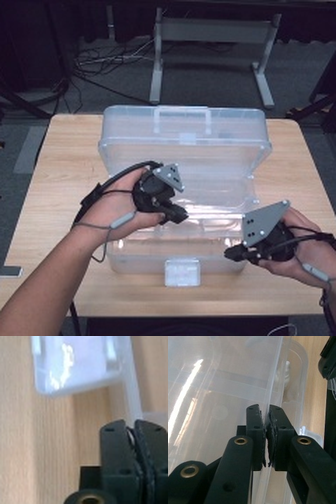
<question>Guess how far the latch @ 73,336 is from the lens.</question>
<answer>0.188m.</answer>
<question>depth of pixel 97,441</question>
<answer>0.242m.</answer>
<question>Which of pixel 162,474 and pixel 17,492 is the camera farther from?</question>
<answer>Pixel 17,492.</answer>
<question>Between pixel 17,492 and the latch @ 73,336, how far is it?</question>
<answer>0.114m.</answer>
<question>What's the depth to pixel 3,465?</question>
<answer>0.236m.</answer>
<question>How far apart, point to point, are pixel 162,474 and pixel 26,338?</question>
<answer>0.218m.</answer>
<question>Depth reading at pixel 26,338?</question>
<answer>0.266m.</answer>
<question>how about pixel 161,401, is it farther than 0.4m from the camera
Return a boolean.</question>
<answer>False</answer>
